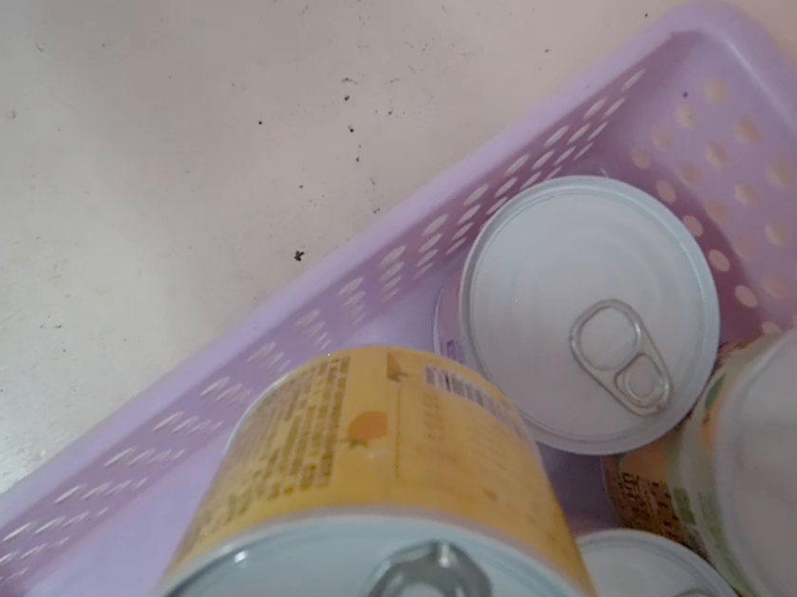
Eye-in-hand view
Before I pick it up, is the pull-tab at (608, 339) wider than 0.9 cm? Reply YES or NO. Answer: YES
